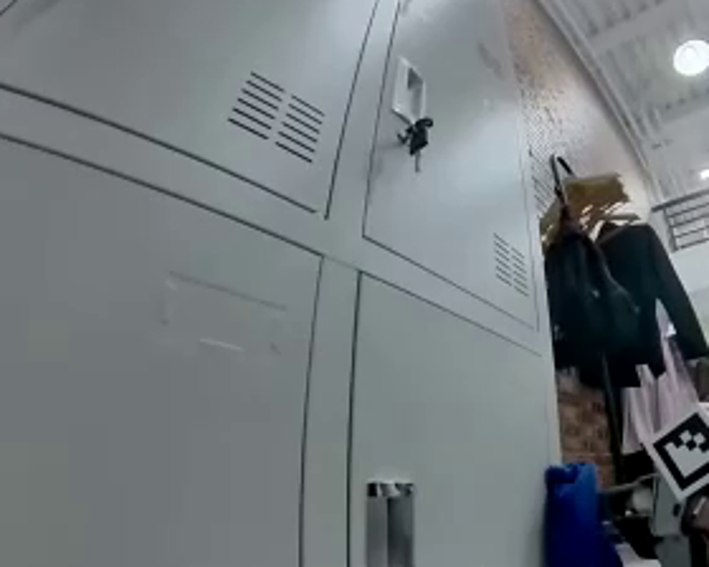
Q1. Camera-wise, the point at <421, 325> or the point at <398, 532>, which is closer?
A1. The point at <398, 532>

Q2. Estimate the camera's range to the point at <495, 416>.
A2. About 316 mm

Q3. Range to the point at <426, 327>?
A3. About 307 mm

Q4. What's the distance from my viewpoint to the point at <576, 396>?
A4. About 1092 mm

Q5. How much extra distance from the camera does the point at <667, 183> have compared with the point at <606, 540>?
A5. About 3418 mm

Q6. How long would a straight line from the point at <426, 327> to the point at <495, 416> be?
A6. About 108 mm

